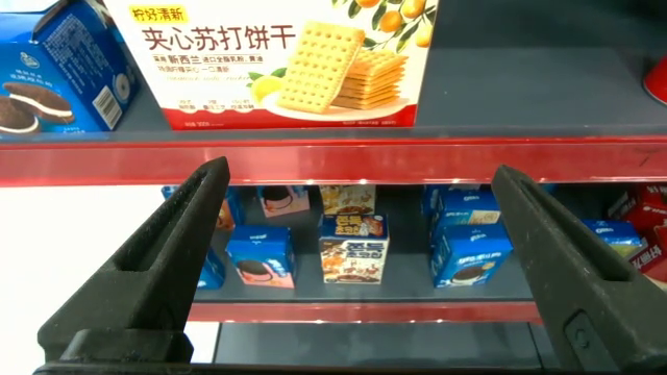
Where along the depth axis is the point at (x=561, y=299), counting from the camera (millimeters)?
It's roughly 88 mm from the lens.
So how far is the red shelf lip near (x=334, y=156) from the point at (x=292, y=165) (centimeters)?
It comes to 3.7 cm.
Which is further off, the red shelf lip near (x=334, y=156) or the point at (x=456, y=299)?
The point at (x=456, y=299) is farther.
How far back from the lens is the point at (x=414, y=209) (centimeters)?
Approximately 71.9 cm.
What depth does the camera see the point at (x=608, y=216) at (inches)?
Approximately 27.2 in.
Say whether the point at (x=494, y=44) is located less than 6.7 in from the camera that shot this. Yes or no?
no
